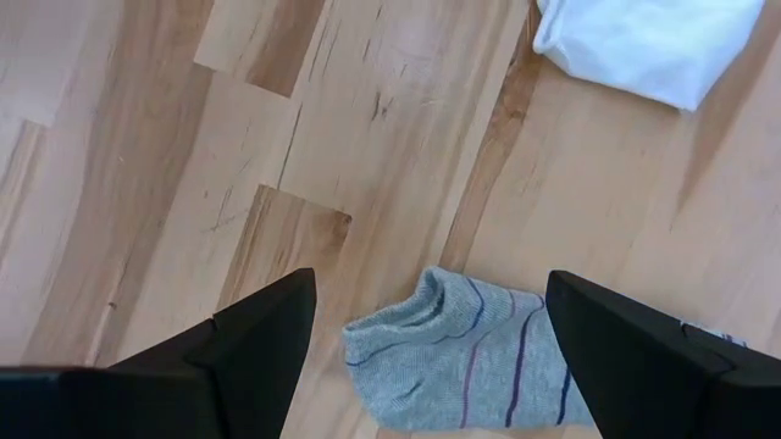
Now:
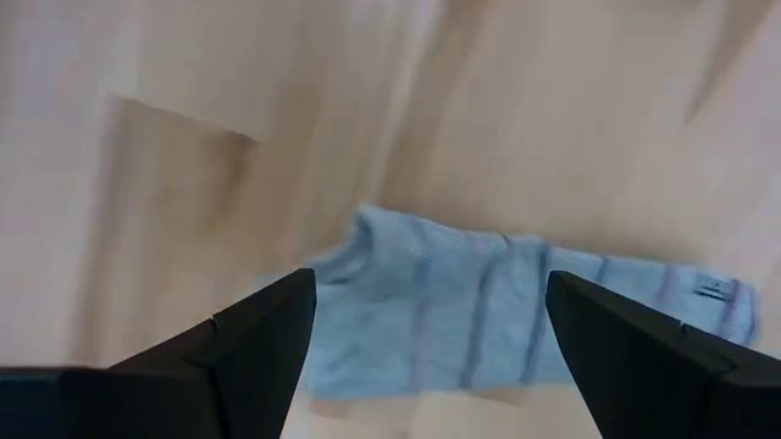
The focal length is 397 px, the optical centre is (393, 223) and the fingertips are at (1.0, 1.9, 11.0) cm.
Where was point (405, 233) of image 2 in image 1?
[463, 288]
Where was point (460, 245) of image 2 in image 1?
[506, 300]
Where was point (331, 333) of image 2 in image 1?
[402, 369]
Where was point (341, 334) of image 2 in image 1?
[409, 371]
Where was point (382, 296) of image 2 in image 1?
[444, 339]
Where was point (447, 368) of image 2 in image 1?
[494, 406]
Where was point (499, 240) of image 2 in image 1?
[535, 298]
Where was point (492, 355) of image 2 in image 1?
[533, 396]
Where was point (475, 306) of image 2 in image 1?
[518, 352]
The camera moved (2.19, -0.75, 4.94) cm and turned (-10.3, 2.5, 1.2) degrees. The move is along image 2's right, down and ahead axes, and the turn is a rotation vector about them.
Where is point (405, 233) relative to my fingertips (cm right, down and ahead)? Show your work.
In image 1: (463, 288)
Lens distortion: small
Corrected for the turn = (463, 288) rotated by (10.3, -2.5, -1.2) degrees = (445, 215)
Disparity in x = 445 - 405 = 40 px
Pixels from centre = 445 - 393 = 52 px
Depth = (focal length · move right - pixels from centre · move ahead) / disparity = (397 · 2.19 - 52 · 4.94) / 40 = (869.43 - 256.88) / 40 = 612.55 / 40 = 15.3 cm
Right of the camera = (x - centre x) · depth / focal length = (405 - 393) · 15.3 / 397 = 0.5 cm
Down from the camera = (y - centre y) · depth / focal length = (233 - 223) · 15.3 / 397 = 0.4 cm
Offset = (right, down, depth) - fingertips = (0.5, 0.4, 15.3) - (1.0, 1.9, 11.0) = (-0.5, -1.5, 4.3) cm
Between the fingers? no
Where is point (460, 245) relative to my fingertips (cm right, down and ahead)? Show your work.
In image 1: (506, 300)
Lens distortion: small
Corrected for the turn = (506, 300) rotated by (10.3, -2.5, -1.2) degrees = (486, 225)
Disparity in x = 486 - 460 = 26 px
Pixels from centre = 486 - 393 = 93 px
Depth = (focal length · move right - pixels from centre · move ahead) / disparity = (397 · 2.19 - 93 · 4.94) / 26 = (869.43 - 459.42) / 26 = 410.01 / 26 = 15.8 cm
Right of the camera = (x - centre x) · depth / focal length = (460 - 393) · 15.8 / 397 = 2.7 cm
Down from the camera = (y - centre y) · depth / focal length = (245 - 223) · 15.8 / 397 = 0.9 cm
Offset = (right, down, depth) - fingertips = (2.7, 0.9, 15.8) - (1.0, 1.9, 11.0) = (1.7, -1.0, 4.8) cm
Between the fingers? no
